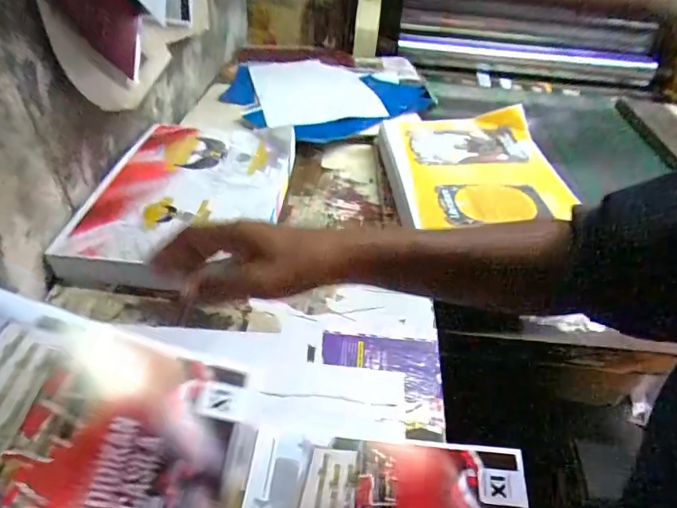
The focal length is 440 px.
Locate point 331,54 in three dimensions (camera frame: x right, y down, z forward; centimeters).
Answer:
(-3.4, -95.6, 212.4)

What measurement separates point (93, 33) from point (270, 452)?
715mm

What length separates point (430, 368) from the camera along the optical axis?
2.100 ft

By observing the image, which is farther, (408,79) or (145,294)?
(408,79)

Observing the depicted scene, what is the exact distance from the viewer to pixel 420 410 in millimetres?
593

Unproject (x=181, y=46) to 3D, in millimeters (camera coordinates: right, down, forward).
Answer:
(-420, -555, 1183)

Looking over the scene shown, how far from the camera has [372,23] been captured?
1672mm

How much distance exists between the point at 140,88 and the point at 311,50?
1.420 m

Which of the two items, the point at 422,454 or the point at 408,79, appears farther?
the point at 408,79

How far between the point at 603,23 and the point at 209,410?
7.225ft

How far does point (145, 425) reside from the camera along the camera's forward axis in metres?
0.441

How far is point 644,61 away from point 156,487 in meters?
2.320

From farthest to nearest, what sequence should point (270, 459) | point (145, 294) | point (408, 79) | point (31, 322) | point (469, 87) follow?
point (469, 87), point (408, 79), point (145, 294), point (270, 459), point (31, 322)

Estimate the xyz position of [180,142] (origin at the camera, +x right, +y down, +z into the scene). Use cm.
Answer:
(-33.6, -23.6, 94.0)

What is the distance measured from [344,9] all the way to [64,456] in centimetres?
171.7

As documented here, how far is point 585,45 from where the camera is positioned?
1904 mm

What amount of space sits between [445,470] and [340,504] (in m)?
0.131

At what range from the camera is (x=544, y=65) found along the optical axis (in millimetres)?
1970

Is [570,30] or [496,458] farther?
[570,30]

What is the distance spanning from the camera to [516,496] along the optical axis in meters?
0.513

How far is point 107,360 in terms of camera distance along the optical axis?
0.461 m

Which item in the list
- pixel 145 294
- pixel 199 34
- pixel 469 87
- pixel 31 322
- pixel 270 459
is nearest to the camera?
pixel 31 322

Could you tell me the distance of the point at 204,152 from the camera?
37.03 inches
